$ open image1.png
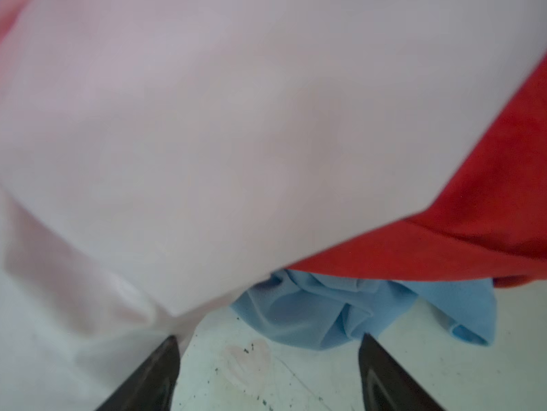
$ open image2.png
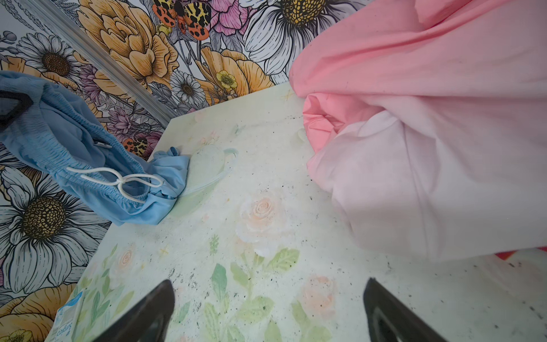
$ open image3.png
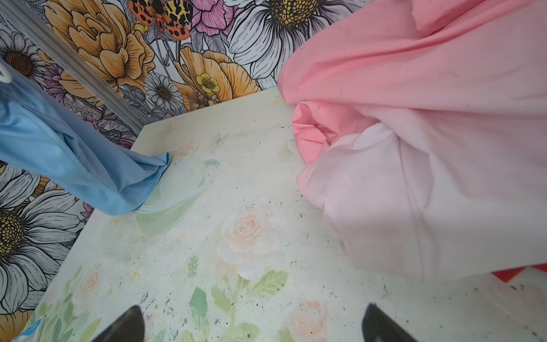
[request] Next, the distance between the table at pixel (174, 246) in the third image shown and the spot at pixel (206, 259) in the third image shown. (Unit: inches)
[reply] 3.5 inches
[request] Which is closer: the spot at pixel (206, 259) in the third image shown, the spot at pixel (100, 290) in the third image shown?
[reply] the spot at pixel (206, 259) in the third image shown
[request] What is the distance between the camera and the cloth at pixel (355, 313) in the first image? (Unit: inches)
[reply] 5.0 inches
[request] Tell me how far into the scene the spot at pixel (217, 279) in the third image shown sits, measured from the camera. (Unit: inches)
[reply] 12.3 inches
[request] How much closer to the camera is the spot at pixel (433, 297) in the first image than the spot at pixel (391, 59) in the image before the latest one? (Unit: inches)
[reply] 3.0 inches
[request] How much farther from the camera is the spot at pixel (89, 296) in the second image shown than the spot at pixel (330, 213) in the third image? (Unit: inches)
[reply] 11.5 inches
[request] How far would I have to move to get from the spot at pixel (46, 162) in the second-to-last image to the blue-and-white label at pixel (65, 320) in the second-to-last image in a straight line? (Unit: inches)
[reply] 15.4 inches
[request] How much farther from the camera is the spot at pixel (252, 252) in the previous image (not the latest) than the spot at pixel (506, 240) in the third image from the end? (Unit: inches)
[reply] 8.4 inches
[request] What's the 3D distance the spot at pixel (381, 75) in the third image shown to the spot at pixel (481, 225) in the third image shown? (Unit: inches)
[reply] 6.2 inches
